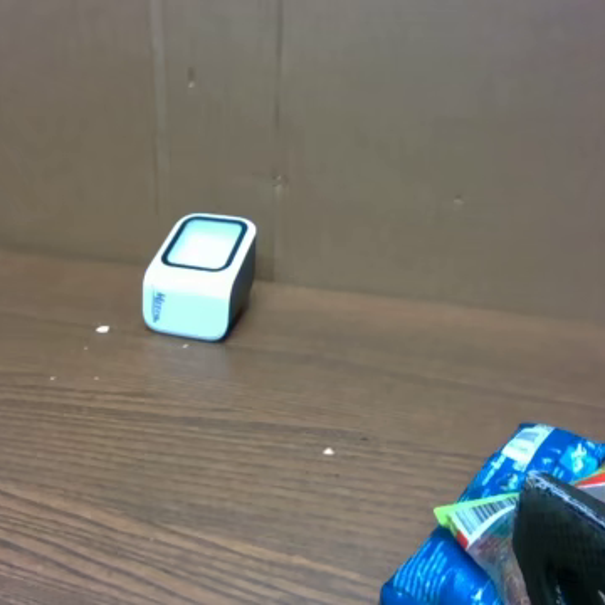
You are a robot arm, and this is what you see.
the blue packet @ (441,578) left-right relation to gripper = right
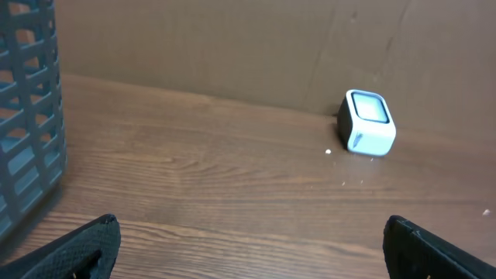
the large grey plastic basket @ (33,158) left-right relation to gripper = left
